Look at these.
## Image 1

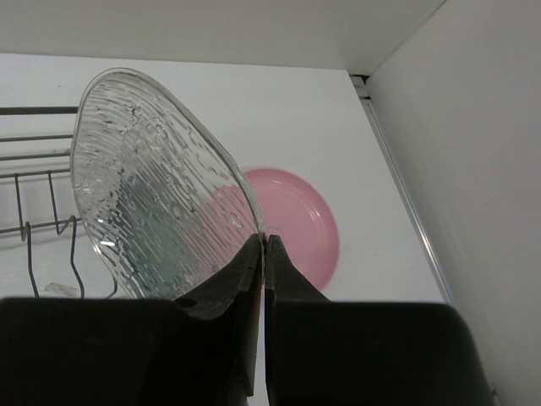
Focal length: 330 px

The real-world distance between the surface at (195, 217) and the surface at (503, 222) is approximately 562 millimetres.
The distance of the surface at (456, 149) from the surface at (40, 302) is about 672 millimetres.
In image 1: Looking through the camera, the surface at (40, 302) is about 34 millimetres away.
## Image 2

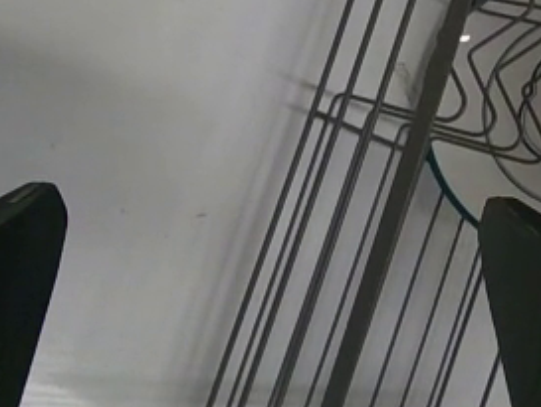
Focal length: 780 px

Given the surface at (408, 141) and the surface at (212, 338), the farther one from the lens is the surface at (212, 338).
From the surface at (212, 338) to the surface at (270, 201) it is 77 millimetres.
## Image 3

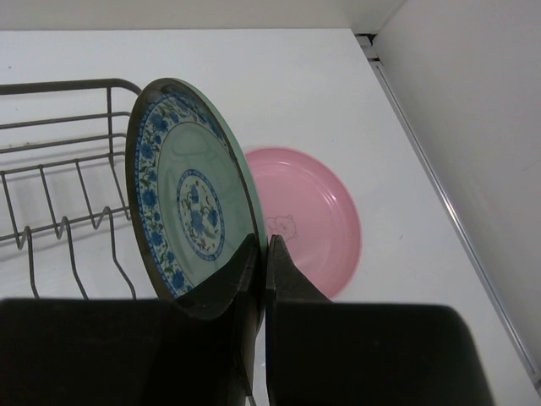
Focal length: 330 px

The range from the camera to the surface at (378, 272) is 445 millimetres.
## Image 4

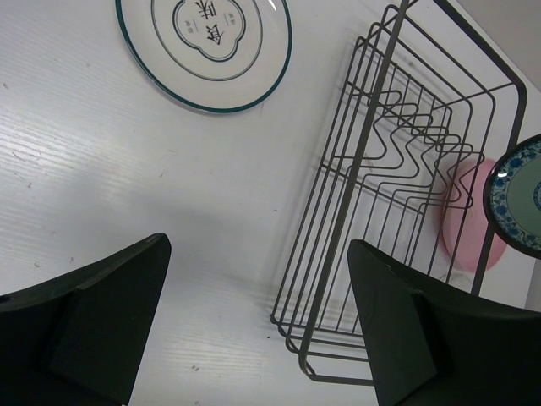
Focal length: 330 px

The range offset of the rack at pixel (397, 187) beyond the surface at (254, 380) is 92 millimetres.
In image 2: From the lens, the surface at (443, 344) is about 563 millimetres away.
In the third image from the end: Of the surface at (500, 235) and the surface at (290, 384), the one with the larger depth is the surface at (290, 384).
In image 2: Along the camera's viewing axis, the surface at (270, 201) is 420 millimetres out.
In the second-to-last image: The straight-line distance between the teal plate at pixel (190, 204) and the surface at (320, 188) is 271 millimetres.
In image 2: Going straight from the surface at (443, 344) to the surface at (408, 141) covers 283 millimetres.
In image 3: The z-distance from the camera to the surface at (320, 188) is 442 millimetres.
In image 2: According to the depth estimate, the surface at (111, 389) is 385 millimetres from the camera.
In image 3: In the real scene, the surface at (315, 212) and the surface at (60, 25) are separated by 377 millimetres, point to point.
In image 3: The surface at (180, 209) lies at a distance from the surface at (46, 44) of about 328 millimetres.
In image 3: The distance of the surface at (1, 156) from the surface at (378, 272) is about 448 millimetres.
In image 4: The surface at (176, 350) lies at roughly 348 millimetres from the camera.
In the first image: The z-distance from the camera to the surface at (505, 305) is 565 millimetres.
